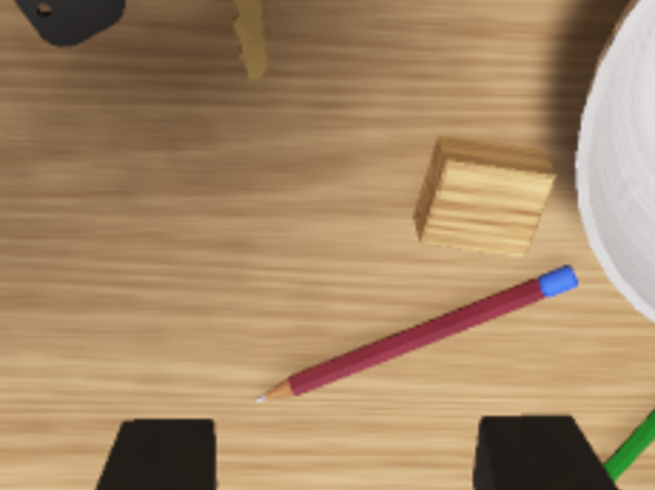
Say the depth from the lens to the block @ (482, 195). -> about 35.7 cm
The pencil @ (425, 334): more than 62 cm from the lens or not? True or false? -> false
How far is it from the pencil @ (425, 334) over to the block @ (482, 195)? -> about 6.2 cm
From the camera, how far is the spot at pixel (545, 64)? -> about 35.2 cm
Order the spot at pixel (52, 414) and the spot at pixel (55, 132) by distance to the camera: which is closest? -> the spot at pixel (55, 132)
